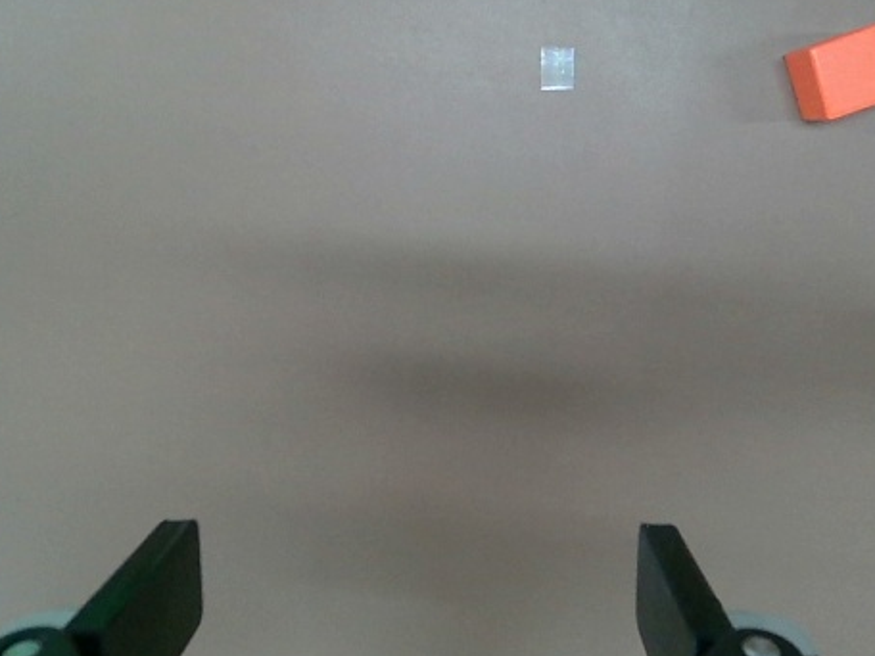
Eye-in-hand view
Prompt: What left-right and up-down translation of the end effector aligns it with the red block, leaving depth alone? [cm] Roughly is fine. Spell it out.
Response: twenty-five centimetres right, then fifteen centimetres up

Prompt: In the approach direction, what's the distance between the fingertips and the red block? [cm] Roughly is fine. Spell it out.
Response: thirty-three centimetres

